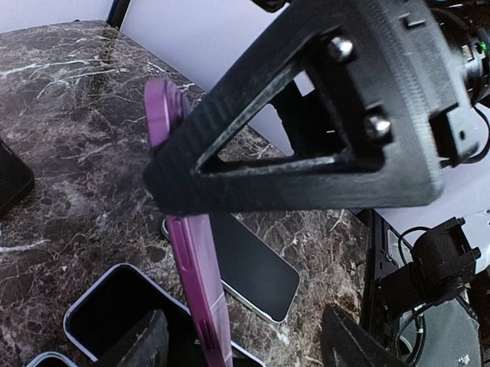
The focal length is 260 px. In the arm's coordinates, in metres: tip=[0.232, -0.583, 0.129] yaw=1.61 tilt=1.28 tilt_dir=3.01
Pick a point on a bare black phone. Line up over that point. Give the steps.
Bare black phone: pixel (16, 175)
Spot straight below the gripper: (171, 355)
Gap right in the picture ≈ -0.165 m
Gap up in the picture ≈ 0.100 m
Picture right, in the arm's axes = (cos(yaw), sin(yaw)) = (cos(1.61), sin(1.61)) = (-0.039, 0.999)
Picture up, in the arm's axes = (-sin(yaw), cos(yaw)) = (-0.999, -0.039)
Move = gap right × picture right + gap up × picture up = -0.165 × (-0.039, 0.999) + 0.100 × (-0.999, -0.039) = (-0.093, -0.169) m
Goal = tip + move = (0.232, -0.583) + (-0.093, -0.169) = (0.139, -0.752) m
Length of the move = √((-0.093)² + (-0.169)²) = 0.193 m
Lined up already (within 0.02 m)? 0.193 ≥ 0.02, so no
